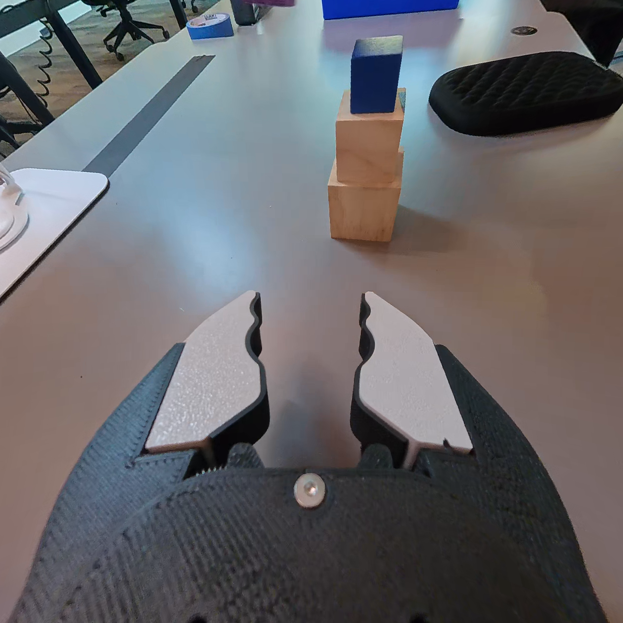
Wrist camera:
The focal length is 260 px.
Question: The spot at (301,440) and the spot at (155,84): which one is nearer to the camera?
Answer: The spot at (301,440)

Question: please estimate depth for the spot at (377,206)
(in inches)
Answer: 8 inches

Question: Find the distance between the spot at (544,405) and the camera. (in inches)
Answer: 6 inches

